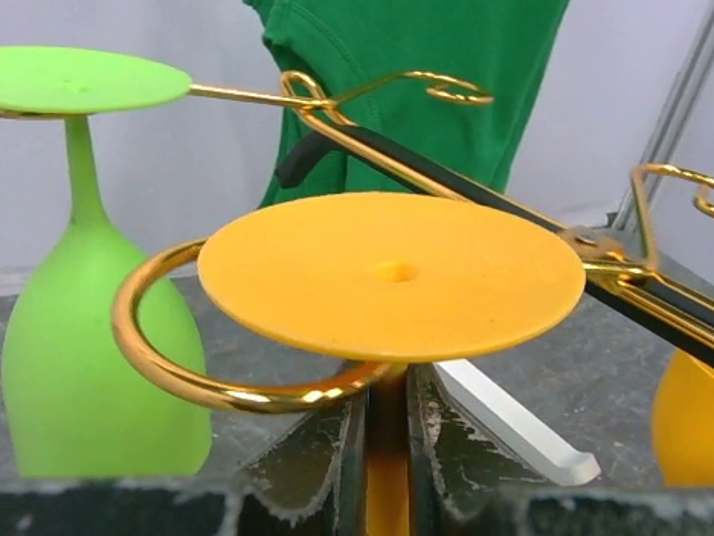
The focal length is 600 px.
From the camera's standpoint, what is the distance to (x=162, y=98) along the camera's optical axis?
0.188m

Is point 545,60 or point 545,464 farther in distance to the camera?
point 545,464

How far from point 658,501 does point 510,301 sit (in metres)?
0.075

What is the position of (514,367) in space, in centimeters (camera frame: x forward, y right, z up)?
(57.3, 15.5, -9.7)

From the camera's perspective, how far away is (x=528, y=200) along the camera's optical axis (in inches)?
32.50

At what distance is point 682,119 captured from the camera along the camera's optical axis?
0.854 meters

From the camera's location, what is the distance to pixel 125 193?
560 mm

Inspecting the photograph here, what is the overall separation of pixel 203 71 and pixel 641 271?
0.461m

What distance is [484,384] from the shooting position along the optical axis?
51.4 centimetres

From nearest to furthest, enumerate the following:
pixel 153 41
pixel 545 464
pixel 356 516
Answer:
pixel 356 516
pixel 545 464
pixel 153 41

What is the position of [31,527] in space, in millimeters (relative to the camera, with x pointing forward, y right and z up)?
(33, -18, -14)

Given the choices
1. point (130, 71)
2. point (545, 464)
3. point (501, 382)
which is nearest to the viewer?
point (130, 71)

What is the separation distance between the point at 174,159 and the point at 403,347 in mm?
510

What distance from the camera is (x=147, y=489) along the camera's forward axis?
3.5 centimetres

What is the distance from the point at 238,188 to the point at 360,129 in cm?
38.8

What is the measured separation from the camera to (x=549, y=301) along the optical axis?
10.5 centimetres

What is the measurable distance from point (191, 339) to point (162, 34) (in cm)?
34.6

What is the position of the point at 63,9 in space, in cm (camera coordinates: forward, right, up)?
(47.1, -22.2, 19.5)

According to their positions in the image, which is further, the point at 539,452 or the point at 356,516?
the point at 539,452

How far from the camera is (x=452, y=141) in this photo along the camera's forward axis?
36.3cm

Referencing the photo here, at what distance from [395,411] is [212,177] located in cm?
49.8

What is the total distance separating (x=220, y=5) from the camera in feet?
1.677

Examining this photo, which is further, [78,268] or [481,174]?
[481,174]
